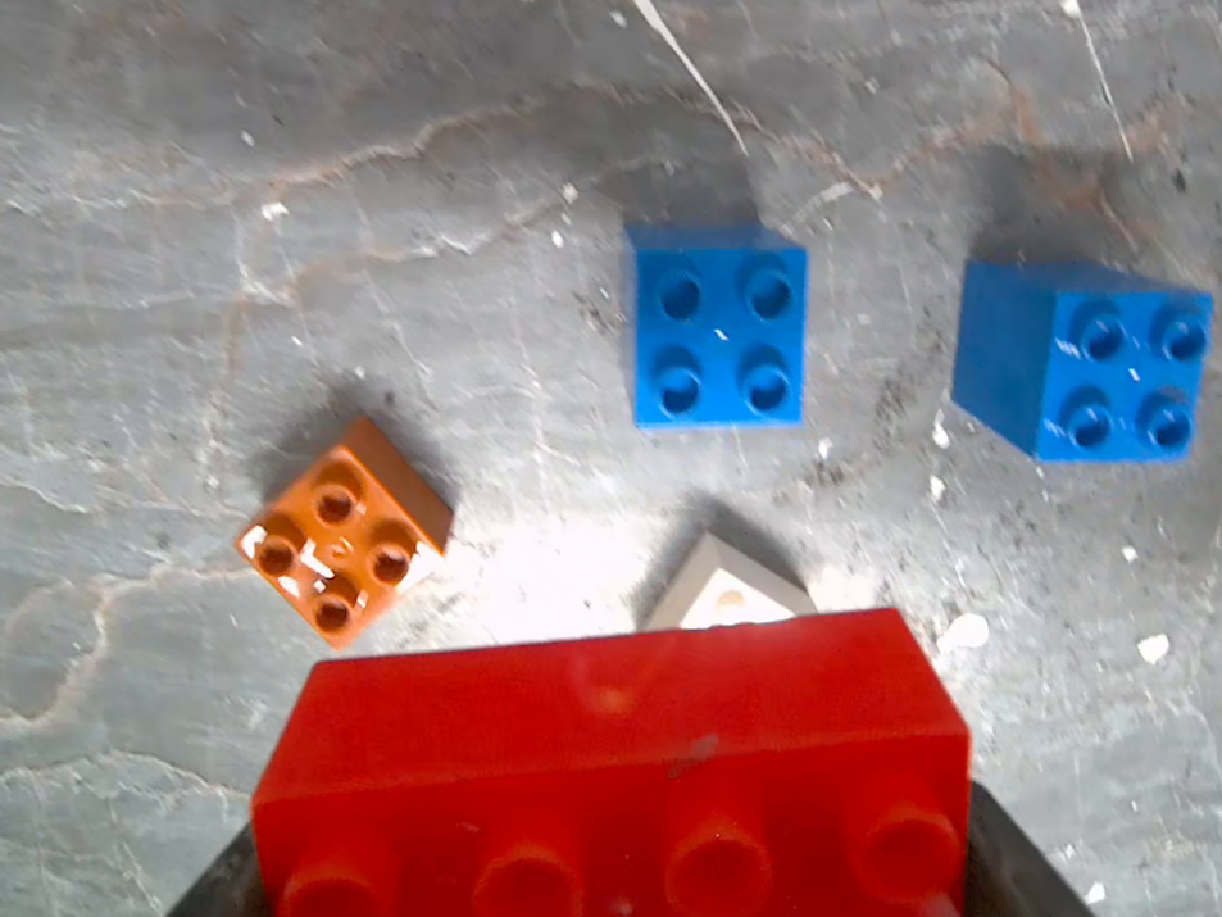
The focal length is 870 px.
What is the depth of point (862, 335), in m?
0.199
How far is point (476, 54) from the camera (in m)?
0.178
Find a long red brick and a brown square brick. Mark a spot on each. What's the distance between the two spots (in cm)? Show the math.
Long red brick: at (607, 731), depth ~ 7.7 cm
Brown square brick: at (343, 535), depth ~ 17.9 cm
Gap across the image ~ 5.8 cm
Depth gap = 17.9 - 7.7 = 10.2 cm
Distance = sqrt(gap across the image**2 + depth gap**2) = sqrt(5.8**2 + 10.2**2) = 11.7 cm
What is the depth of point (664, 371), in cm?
15.5
